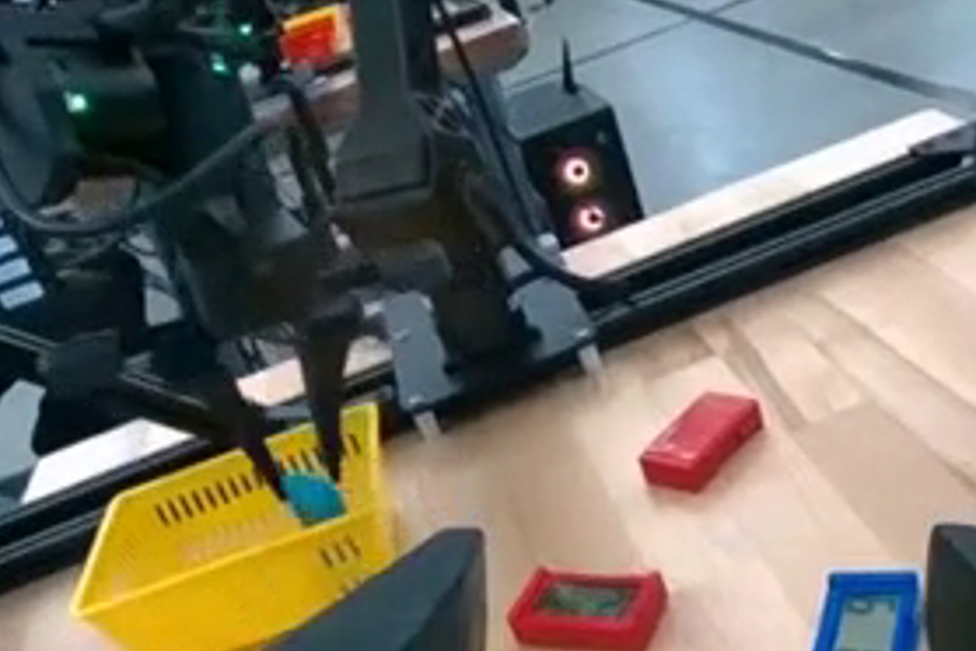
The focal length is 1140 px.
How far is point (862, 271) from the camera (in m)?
0.708
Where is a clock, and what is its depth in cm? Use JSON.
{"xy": [869, 621], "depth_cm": 42.5}
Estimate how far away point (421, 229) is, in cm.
55.1
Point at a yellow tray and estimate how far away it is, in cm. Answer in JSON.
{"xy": [215, 572], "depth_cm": 52.2}
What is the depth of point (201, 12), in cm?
46.5
